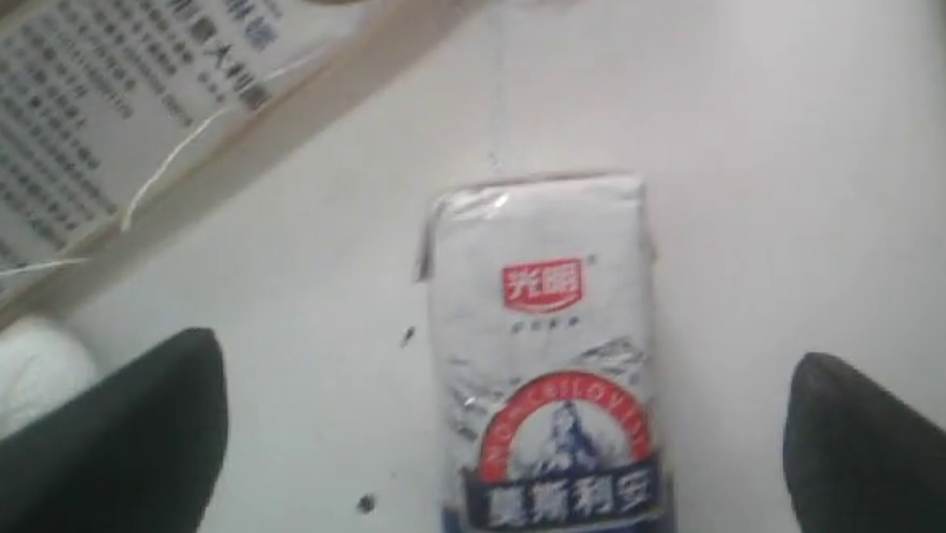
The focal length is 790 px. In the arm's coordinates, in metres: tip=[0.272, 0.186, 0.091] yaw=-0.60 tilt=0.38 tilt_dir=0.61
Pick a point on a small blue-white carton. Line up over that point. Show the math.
Small blue-white carton: pixel (549, 386)
Spot straight below the gripper: (483, 351)
Offset right in the image ≈ 0.013 m
Offset up in the image ≈ -0.007 m
Image right, in the arm's axes = (cos(yaw), sin(yaw)) = (cos(-0.60), sin(-0.60)) = (0.825, -0.565)
Image up, in the arm's axes = (-sin(yaw), cos(yaw)) = (0.565, 0.825)
Move = offset right × image right + offset up × image up = 0.013 × (0.825, -0.565) + (-0.007) × (0.565, 0.825) = (0.007, -0.013) m
Goal = tip + move = (0.272, 0.186) + (0.007, -0.013) = (0.279, 0.173) m
Distance to move = √(0.007² + (-0.013)²) = 0.015 m
Lined up already (within 0.02 m)? 0.015 < 0.02, so yes
